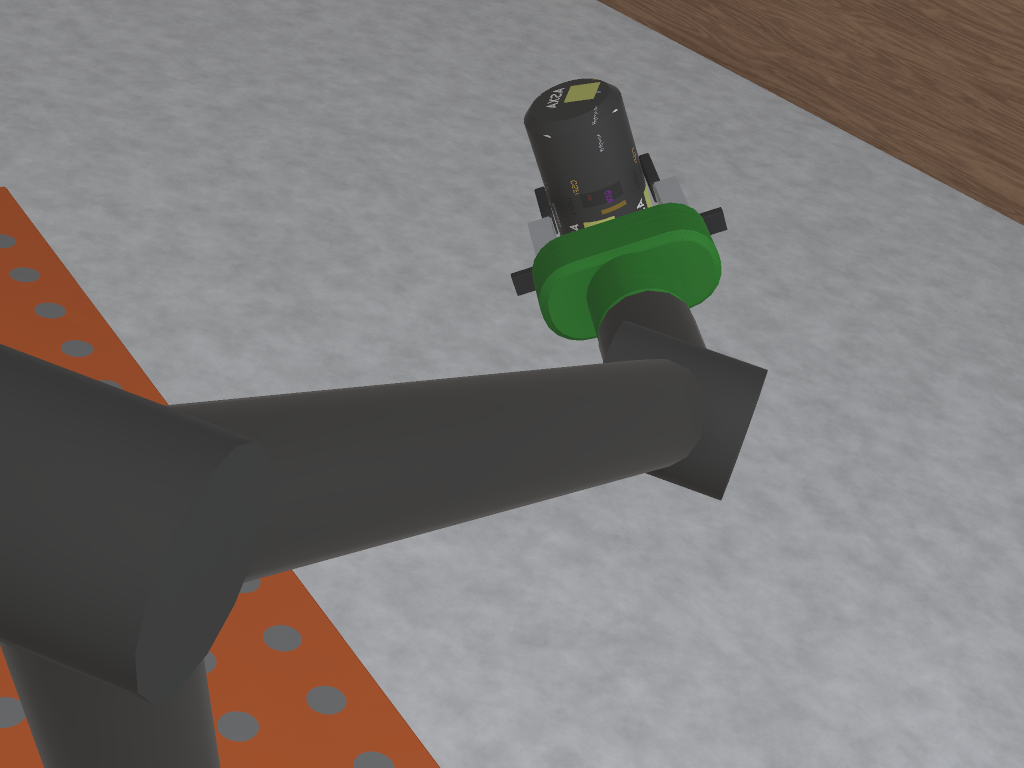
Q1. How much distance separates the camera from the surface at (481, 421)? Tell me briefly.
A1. The surface at (481, 421) sits 0.539 meters from the camera.

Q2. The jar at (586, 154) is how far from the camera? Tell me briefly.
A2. The jar at (586, 154) appears at a camera distance of 0.928 meters.

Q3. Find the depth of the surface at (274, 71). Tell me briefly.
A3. The camera is separated from the surface at (274, 71) by 3.690 meters.

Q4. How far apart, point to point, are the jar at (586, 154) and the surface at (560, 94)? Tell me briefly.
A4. The distance separating the jar at (586, 154) and the surface at (560, 94) is roughly 0.047 meters.

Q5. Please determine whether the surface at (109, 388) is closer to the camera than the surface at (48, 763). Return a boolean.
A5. True

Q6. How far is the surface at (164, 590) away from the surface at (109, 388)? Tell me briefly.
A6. Going straight from the surface at (164, 590) to the surface at (109, 388) covers 0.060 meters.

